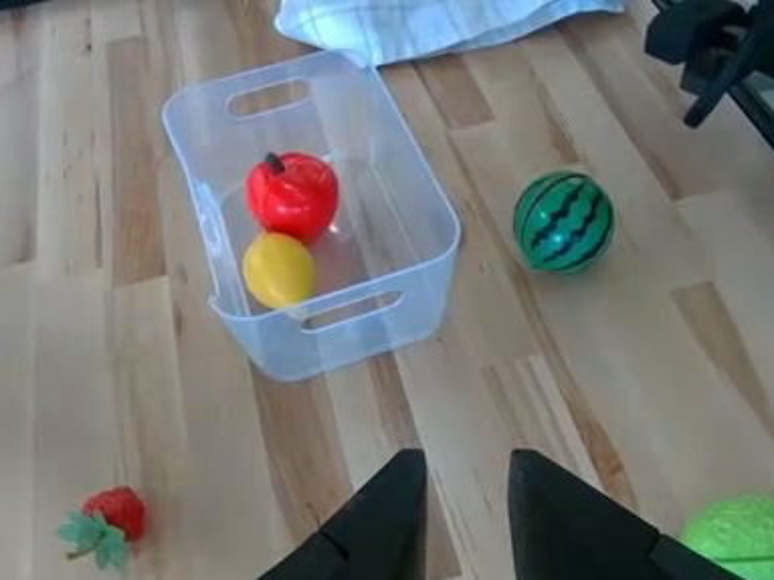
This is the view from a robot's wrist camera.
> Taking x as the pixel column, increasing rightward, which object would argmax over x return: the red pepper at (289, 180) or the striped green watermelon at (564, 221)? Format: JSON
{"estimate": "the striped green watermelon"}
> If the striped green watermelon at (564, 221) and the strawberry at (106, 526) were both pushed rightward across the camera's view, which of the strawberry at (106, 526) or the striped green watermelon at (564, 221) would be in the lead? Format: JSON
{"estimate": "the striped green watermelon"}
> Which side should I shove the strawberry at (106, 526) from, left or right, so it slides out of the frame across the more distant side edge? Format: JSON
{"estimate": "left"}
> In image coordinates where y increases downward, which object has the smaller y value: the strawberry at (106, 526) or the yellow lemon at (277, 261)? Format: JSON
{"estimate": "the yellow lemon"}
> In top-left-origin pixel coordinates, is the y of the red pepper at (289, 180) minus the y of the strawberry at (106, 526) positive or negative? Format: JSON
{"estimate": "negative"}
